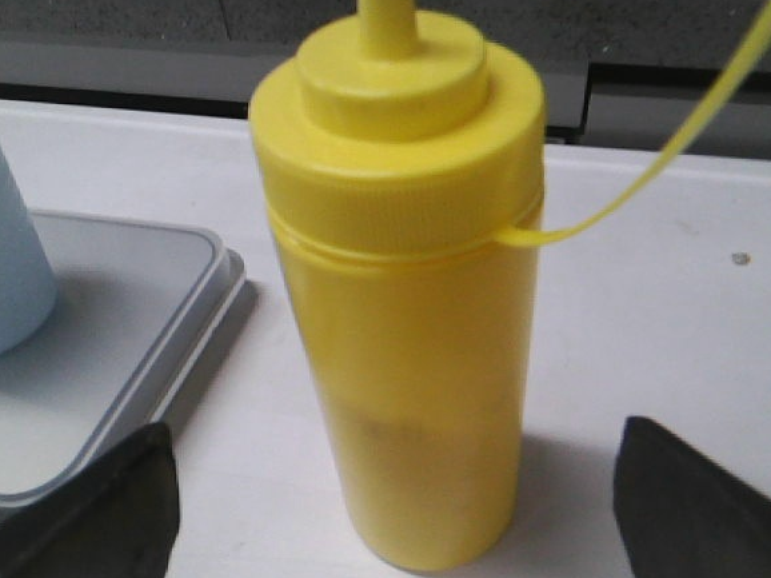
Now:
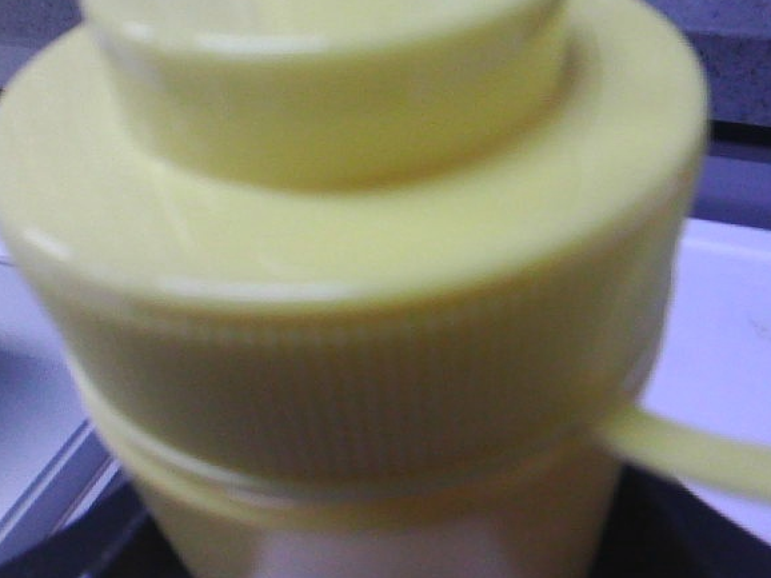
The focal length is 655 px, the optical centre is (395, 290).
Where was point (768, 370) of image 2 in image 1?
[693, 255]
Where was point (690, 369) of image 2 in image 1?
[633, 260]
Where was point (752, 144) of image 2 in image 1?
[670, 85]
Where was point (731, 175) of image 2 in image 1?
[655, 112]
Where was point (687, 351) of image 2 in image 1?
[630, 248]
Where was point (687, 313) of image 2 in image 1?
[628, 220]
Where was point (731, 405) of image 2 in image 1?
[666, 281]
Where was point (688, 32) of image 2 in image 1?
out of view
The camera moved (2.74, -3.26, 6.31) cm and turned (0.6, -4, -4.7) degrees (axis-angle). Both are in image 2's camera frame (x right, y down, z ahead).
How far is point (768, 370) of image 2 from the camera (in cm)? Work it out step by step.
Match in image 1: (693, 255)
Lens distortion: small
With the camera's turn undone = (693, 255) rotated by (-0.6, 4, 4.7) degrees = (752, 288)
Shift in y = 288 - 370 = -82 px
Pixels from centre = 288 - 290 = -2 px
Depth = (focal length × move down - pixels from centre × move ahead) / shift = (655 × (-3.26) - (-2) × 6.31) / (-82) = (-2135.3 - (-12.62)) / (-82) = -2122.68 / (-82) = 25.9 cm
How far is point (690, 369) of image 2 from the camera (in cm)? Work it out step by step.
Match in image 1: (633, 260)
Lens distortion: small
With the camera's turn undone = (633, 260) rotated by (-0.6, 4, 4.7) degrees = (688, 288)
Shift in y = 288 - 369 = -81 px
Pixels from centre = 288 - 290 = -2 px
Depth = (focal length × move down - pixels from centre × move ahead) / shift = (655 × (-3.26) - (-2) × 6.31) / (-81) = (-2135.3 - (-12.62)) / (-81) = -2122.68 / (-81) = 26.2 cm
